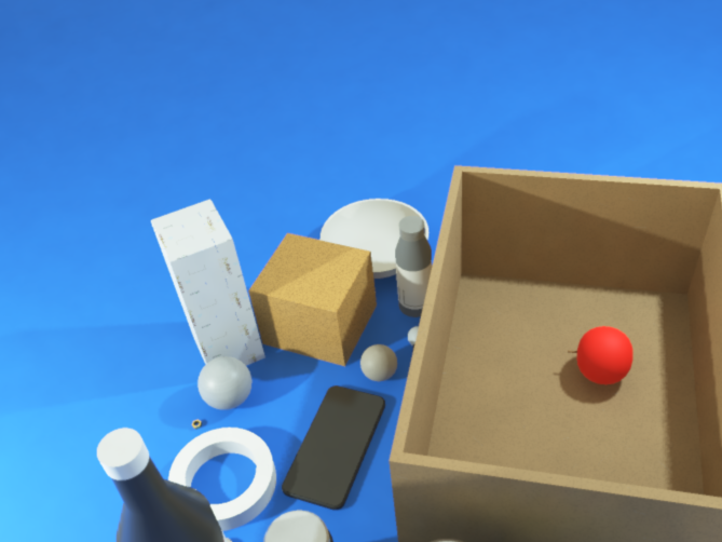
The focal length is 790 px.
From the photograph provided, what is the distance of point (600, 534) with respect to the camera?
662 millimetres

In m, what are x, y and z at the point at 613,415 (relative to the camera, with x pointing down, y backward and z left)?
(0.158, -0.857, -0.277)

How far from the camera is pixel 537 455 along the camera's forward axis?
0.830 m

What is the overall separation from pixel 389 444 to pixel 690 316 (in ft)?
1.300

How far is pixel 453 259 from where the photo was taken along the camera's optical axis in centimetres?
91.8

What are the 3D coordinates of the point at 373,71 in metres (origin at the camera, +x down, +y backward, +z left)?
(-0.352, -1.406, -0.023)

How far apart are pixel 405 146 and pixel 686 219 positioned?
18.94 inches

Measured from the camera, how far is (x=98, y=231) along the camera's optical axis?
1.159 m

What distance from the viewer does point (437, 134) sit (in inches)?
49.50

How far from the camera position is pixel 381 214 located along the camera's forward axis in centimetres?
109.9

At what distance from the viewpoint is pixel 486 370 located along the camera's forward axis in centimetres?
91.5

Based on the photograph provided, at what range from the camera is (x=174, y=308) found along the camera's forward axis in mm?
1035

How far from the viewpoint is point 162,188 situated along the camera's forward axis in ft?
4.000

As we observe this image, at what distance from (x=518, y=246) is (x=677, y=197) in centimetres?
19.3

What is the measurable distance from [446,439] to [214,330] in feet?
0.941

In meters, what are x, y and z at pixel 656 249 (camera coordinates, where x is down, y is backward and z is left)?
(-0.025, -0.932, -0.351)
